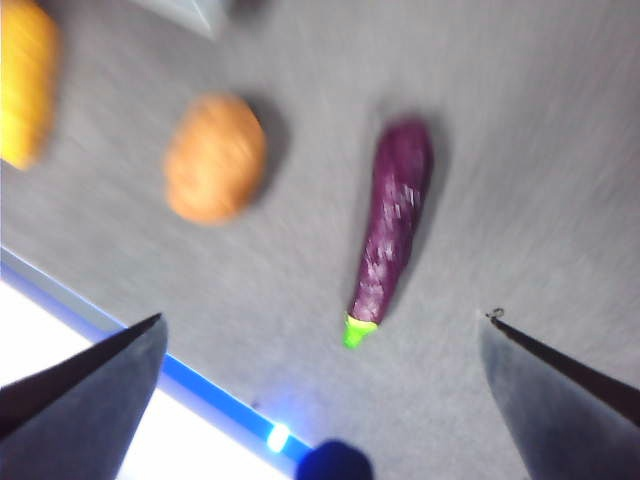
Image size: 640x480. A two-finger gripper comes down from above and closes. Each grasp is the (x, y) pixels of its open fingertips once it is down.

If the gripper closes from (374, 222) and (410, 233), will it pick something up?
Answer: No

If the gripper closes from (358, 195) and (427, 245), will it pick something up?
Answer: Yes

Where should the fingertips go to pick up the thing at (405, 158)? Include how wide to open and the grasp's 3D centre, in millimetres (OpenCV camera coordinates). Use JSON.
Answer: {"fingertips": [[353, 233], [427, 247]], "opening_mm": 55, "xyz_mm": [45, 2, 329]}

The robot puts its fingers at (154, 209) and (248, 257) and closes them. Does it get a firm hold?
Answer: No

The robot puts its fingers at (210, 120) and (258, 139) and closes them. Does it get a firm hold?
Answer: No

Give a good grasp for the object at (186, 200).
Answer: [[176, 132], [274, 192]]

